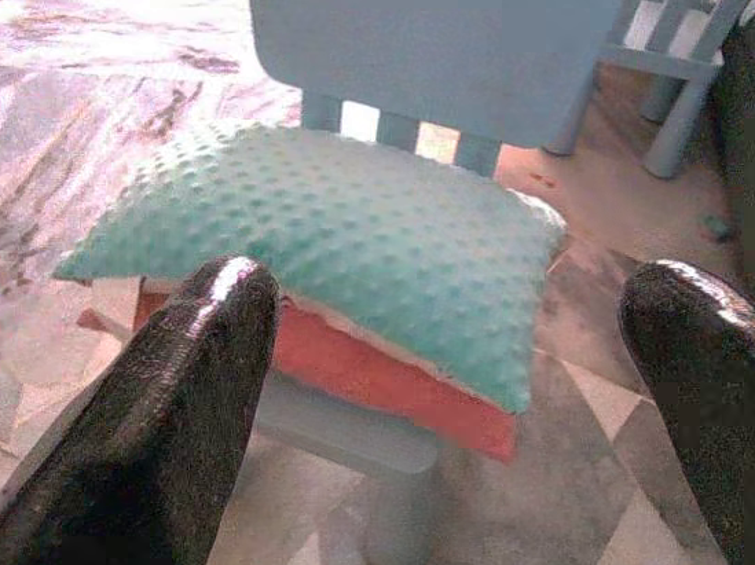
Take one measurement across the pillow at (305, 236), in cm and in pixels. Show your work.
Real size ~ 36.9 cm
Endpoints: (133, 185), (538, 306)
Apparent size = sqrt((538 - 133)**2 + (306 - 185)**2) = 423 px
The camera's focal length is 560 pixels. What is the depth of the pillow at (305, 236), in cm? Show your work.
Depth = focal length * real size / apparent size = 560 * 36.9 / 423 = 48.9 cm
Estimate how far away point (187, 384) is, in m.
0.066
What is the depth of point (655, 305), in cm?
9.2
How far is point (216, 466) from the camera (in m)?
0.078
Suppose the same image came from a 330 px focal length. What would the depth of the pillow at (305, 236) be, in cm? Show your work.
Depth = focal length * real size / apparent size = 330 * 36.9 / 423 = 28.8 cm
